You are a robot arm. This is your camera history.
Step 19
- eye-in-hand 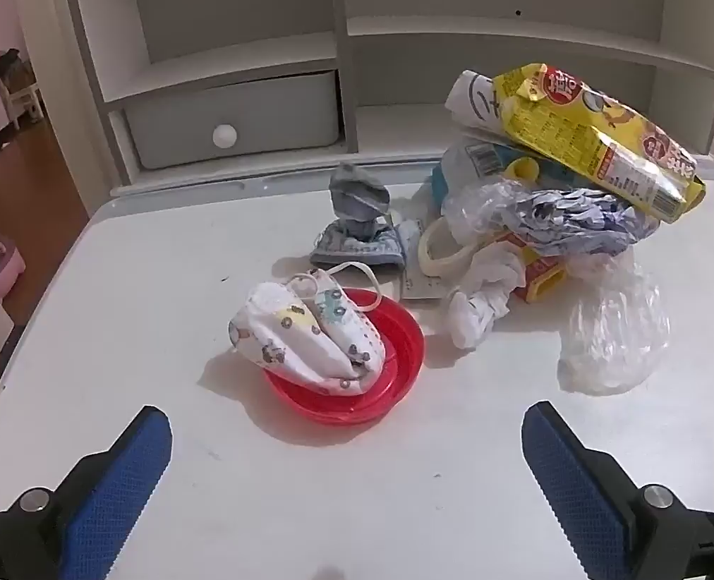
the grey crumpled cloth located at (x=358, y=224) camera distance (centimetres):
29
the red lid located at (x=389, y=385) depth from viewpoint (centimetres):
22
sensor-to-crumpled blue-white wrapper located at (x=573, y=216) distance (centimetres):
22
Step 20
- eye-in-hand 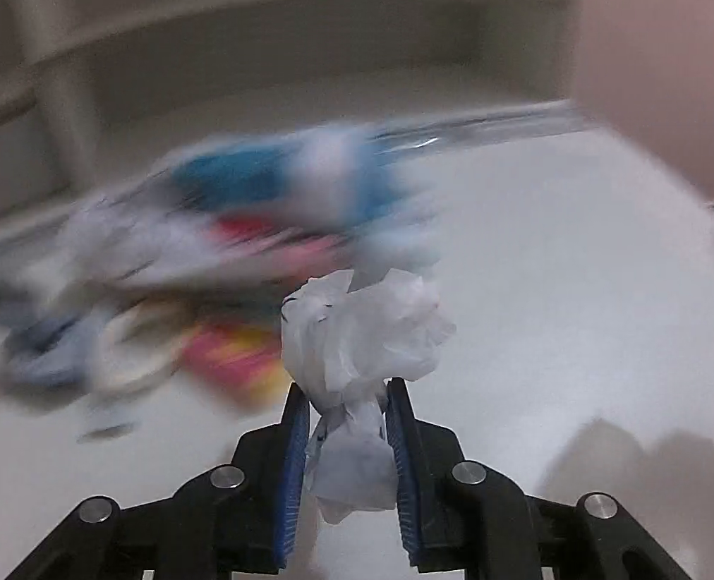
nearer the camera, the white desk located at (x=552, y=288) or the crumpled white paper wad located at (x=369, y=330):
crumpled white paper wad
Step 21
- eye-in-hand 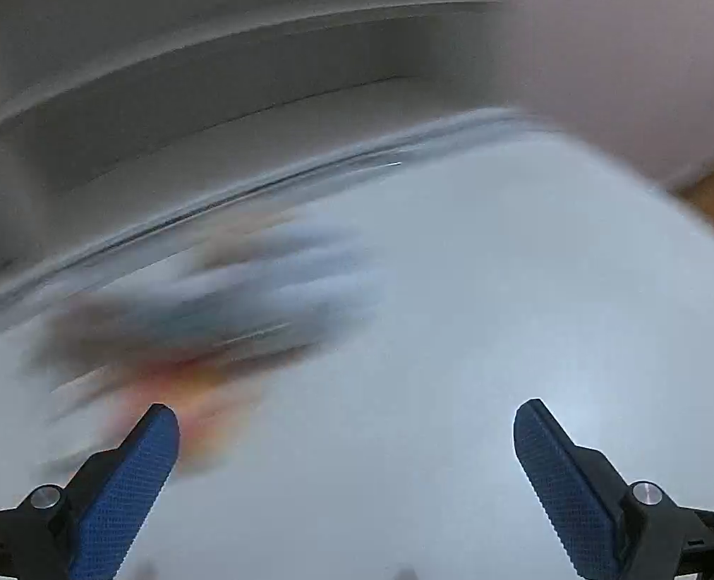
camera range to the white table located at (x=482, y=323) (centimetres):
23
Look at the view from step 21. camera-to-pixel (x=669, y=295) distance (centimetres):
23
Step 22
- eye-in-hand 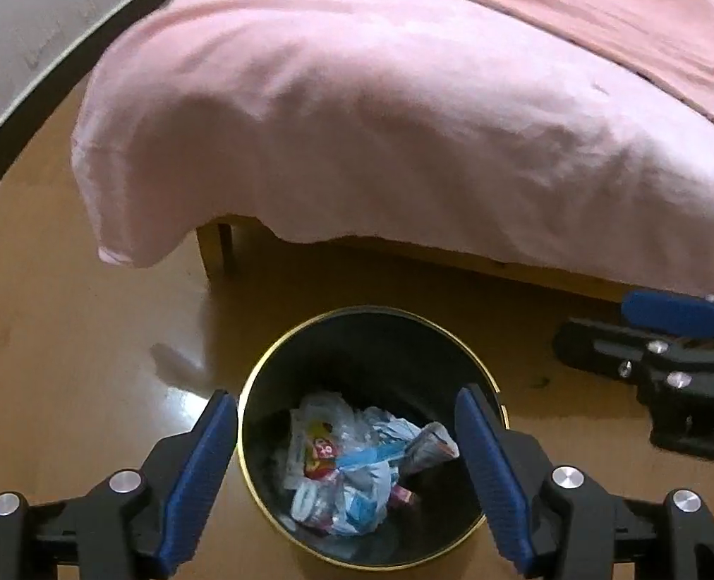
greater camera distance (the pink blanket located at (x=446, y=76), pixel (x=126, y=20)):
pixel (x=126, y=20)
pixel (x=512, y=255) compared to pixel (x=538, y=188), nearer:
pixel (x=538, y=188)
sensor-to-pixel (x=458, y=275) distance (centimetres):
75
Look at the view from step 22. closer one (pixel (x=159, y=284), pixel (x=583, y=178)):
pixel (x=583, y=178)
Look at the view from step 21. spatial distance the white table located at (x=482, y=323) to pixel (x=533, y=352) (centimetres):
3
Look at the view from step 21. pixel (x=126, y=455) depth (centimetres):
8
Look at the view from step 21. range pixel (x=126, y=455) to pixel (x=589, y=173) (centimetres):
39
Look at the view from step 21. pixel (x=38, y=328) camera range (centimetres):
24
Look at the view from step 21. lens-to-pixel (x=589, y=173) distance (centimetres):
33
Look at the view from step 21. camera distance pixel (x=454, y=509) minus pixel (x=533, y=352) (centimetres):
-5
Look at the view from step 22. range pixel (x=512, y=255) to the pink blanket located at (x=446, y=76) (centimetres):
21
